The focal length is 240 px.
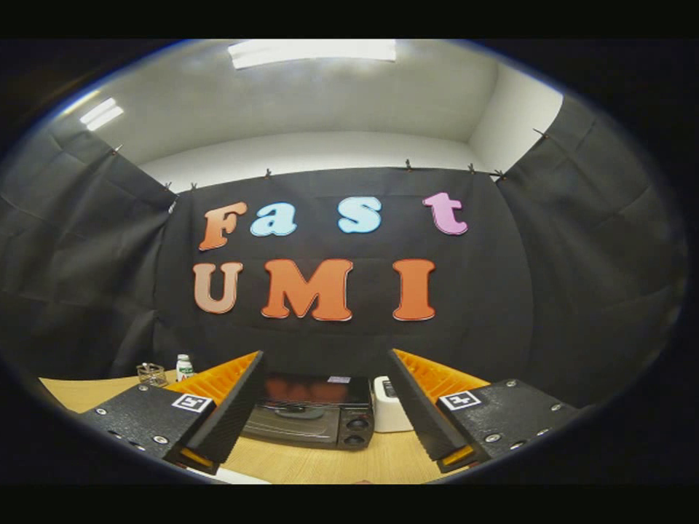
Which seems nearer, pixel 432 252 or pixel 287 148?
pixel 432 252

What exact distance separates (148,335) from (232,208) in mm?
923

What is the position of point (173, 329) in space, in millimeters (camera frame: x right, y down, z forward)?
(-869, 386, 877)

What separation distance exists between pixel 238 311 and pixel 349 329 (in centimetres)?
46.6

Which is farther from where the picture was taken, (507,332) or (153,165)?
(153,165)

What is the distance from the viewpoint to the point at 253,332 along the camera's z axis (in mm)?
850

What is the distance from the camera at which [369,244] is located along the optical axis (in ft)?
3.020

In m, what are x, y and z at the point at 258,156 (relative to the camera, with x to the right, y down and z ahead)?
(-0.638, -0.884, 1.431)

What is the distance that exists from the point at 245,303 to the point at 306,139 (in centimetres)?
139.9

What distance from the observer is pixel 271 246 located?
0.953 m

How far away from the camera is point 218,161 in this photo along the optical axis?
56.12 inches

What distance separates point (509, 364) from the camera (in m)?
0.726

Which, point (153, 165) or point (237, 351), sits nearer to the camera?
point (237, 351)

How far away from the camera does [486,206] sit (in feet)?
3.082

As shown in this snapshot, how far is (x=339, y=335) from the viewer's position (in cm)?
82.6

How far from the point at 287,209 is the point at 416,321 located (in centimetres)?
76.1

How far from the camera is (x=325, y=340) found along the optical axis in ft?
2.705
